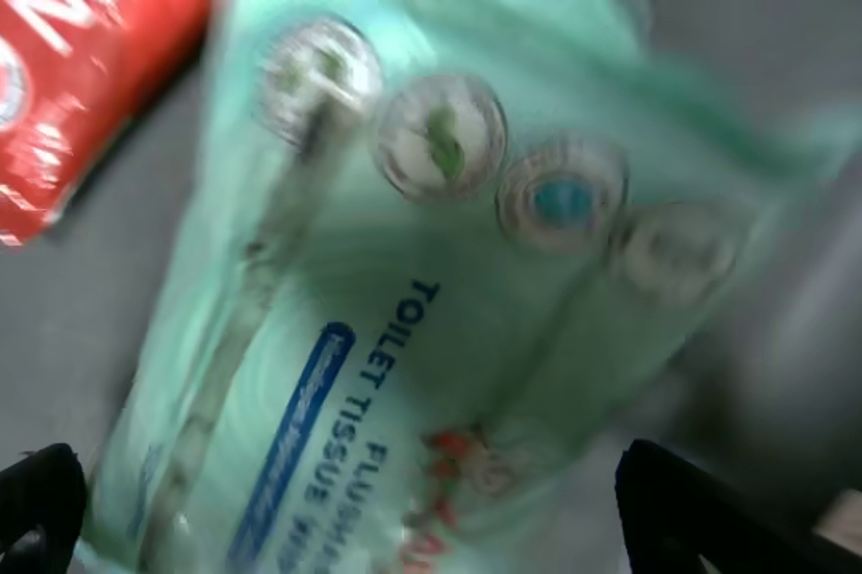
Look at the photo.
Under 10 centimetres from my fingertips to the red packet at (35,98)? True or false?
True

